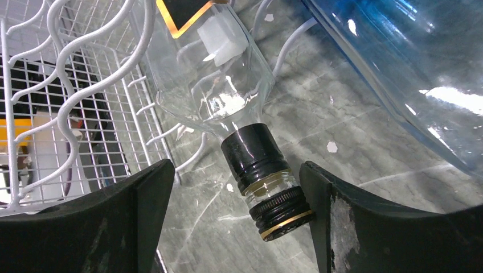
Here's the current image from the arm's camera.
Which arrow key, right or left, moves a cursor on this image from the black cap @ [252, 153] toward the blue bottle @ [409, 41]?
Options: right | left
right
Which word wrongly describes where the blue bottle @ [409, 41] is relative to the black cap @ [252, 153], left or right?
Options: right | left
left
